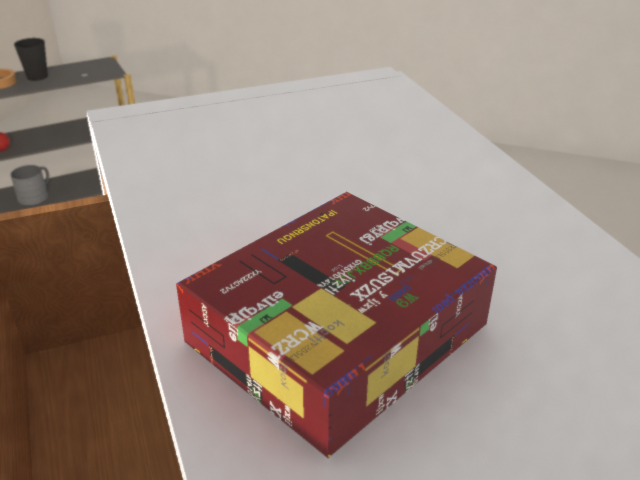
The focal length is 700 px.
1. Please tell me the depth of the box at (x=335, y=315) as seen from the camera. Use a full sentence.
The image puts the box at (x=335, y=315) at a depth of 221 millimetres.
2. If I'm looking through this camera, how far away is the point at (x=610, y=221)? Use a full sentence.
Relative to the camera, the point at (x=610, y=221) sits at a depth of 3098 millimetres.
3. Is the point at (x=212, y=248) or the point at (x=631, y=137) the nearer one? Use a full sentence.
Looking at the point at (x=212, y=248) and the point at (x=631, y=137), the camera sits closer to the point at (x=212, y=248).
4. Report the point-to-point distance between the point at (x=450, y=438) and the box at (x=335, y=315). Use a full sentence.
The point at (x=450, y=438) and the box at (x=335, y=315) are 52 millimetres apart.
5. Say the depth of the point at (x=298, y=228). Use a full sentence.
Measured from the camera, the point at (x=298, y=228) is 262 millimetres away.
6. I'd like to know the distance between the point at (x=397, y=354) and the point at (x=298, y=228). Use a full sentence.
Going straight from the point at (x=397, y=354) to the point at (x=298, y=228) covers 69 millimetres.
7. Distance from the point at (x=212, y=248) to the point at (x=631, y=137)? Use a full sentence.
The distance separating the point at (x=631, y=137) and the point at (x=212, y=248) is roughly 3593 millimetres.
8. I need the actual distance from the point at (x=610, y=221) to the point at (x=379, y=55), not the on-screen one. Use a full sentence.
In the real scene, the point at (x=610, y=221) and the point at (x=379, y=55) are separated by 1430 millimetres, point to point.
